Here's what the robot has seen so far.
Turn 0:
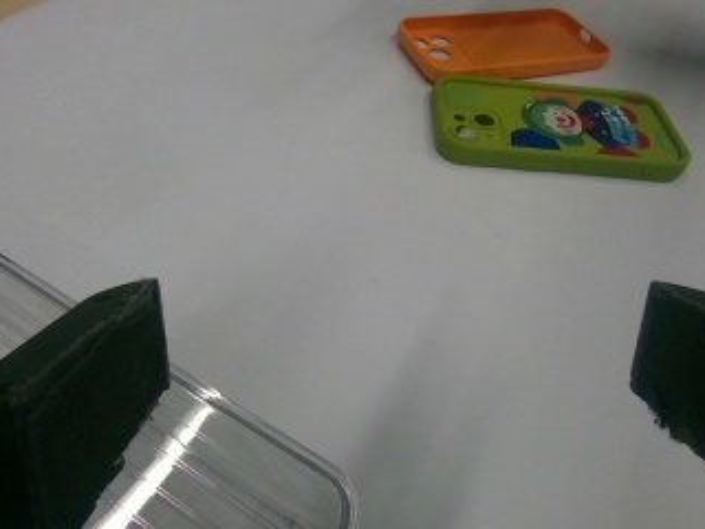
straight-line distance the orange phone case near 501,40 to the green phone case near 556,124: 0.115 meters
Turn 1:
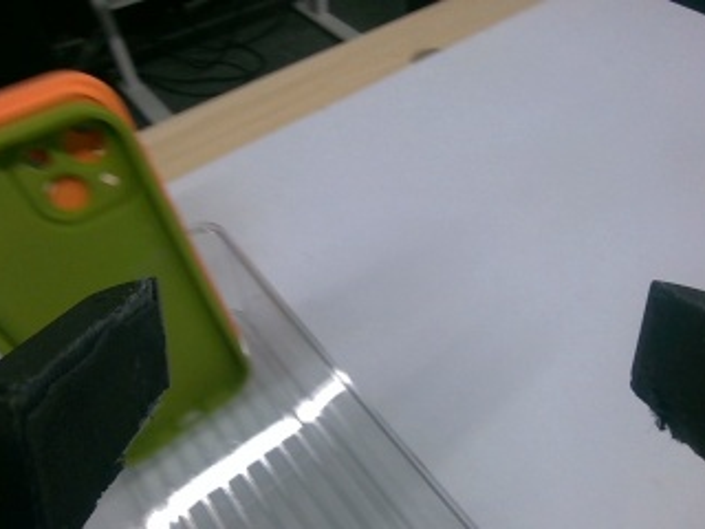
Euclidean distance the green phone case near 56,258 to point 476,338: 0.208 meters
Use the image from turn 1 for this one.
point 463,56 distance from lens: 0.436 meters
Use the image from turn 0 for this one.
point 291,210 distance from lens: 0.247 meters
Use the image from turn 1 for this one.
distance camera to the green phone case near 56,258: 0.173 meters
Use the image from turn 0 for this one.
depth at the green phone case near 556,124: 0.290 meters
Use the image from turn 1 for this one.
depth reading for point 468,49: 0.442 meters
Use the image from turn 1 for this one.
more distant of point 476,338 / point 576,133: Point 576,133
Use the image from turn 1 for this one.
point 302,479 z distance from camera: 0.228 meters
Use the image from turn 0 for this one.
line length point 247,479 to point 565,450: 0.120 meters
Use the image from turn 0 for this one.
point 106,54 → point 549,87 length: 0.296 meters
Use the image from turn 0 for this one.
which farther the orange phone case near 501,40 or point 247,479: The orange phone case near 501,40
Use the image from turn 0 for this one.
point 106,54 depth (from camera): 0.319 meters
